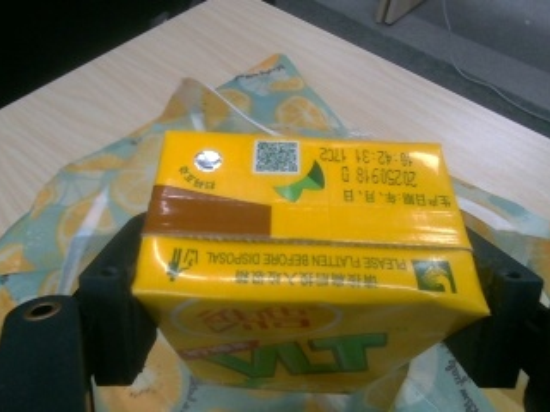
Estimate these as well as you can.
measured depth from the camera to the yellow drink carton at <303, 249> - 67 mm
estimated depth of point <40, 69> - 441 mm
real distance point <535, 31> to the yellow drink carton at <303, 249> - 1761 mm
